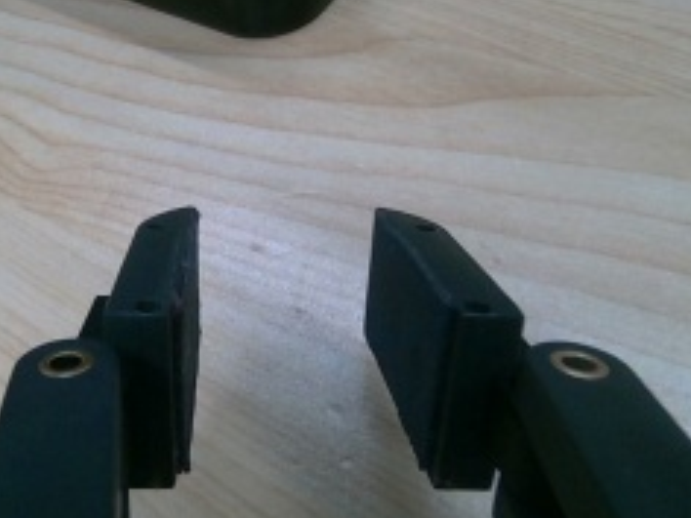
Question: I need to know which is nearer the camera, pixel (428, 168) or pixel (303, 378).
(A) pixel (303, 378)
(B) pixel (428, 168)
Answer: A

Question: Is the separation between pixel (95, 370) and the camera under 3 centimeters?
(A) Yes
(B) No
Answer: B

Question: Determine whether pixel (182, 39) is positioned at a distance of less than 7 centimeters from the camera.
(A) Yes
(B) No
Answer: B

Question: Which has the larger depth value, pixel (188, 141) or pixel (68, 21)?
(A) pixel (68, 21)
(B) pixel (188, 141)
Answer: A

